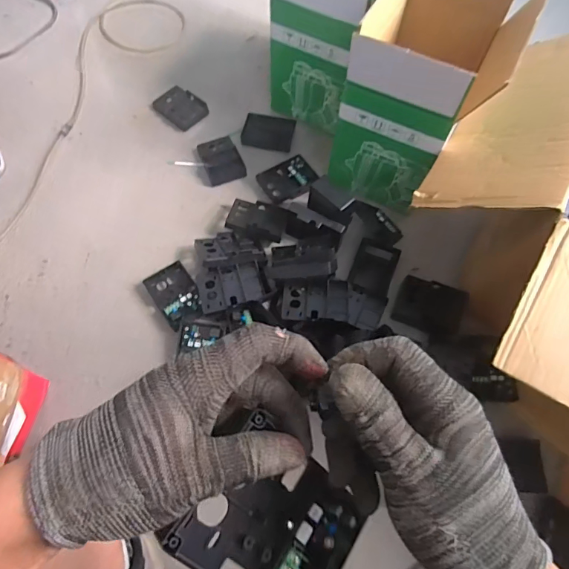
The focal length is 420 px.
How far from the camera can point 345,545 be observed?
0.281 metres

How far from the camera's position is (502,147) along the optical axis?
2.248 ft

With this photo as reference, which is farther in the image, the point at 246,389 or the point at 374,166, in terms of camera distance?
the point at 374,166

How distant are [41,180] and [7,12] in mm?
588

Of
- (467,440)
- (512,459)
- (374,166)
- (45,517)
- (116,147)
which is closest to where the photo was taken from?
(45,517)

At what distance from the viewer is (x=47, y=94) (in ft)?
3.433

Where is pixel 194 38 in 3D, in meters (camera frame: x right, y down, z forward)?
(-0.246, -0.676, 1.161)

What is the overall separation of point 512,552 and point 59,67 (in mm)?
1326

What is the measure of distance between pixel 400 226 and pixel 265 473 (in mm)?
783

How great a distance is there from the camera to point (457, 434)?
0.215 meters

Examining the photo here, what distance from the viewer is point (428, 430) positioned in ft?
0.738

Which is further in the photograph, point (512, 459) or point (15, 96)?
point (15, 96)

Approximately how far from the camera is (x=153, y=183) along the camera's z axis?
3.227 feet

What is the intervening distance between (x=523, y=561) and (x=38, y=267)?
93.7 centimetres

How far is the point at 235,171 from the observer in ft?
3.138

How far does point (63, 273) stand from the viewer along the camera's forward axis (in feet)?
2.890

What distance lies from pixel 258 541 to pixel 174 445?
10.5 cm

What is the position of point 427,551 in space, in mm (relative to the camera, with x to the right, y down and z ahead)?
(70, 130, 206)

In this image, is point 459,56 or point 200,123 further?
point 200,123

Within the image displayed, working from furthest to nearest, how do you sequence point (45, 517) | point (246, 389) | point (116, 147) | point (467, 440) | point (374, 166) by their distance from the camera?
1. point (116, 147)
2. point (374, 166)
3. point (246, 389)
4. point (467, 440)
5. point (45, 517)

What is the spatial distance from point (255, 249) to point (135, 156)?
426mm

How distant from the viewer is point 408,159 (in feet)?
2.665

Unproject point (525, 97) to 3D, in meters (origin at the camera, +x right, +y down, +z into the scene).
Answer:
(0.411, -0.319, 0.720)
